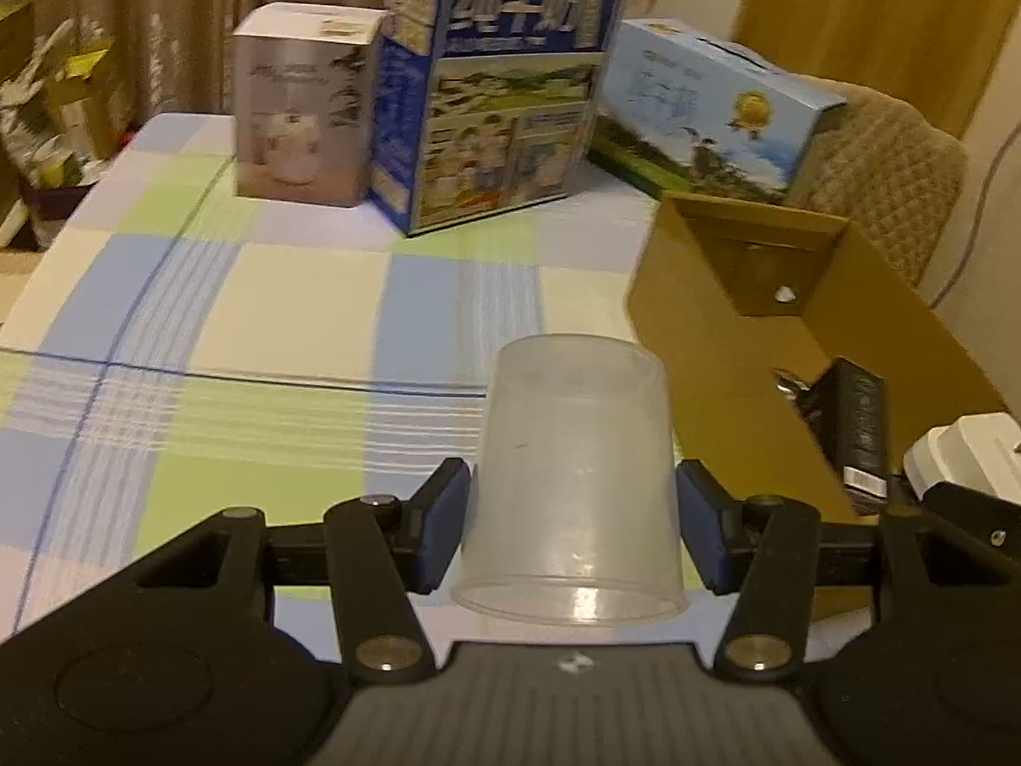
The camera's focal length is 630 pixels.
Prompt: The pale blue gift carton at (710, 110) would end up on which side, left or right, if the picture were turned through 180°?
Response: left

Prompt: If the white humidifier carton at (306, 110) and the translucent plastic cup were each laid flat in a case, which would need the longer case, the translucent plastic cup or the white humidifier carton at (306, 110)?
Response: the white humidifier carton

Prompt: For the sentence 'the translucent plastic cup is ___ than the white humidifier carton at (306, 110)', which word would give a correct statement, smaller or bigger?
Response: smaller

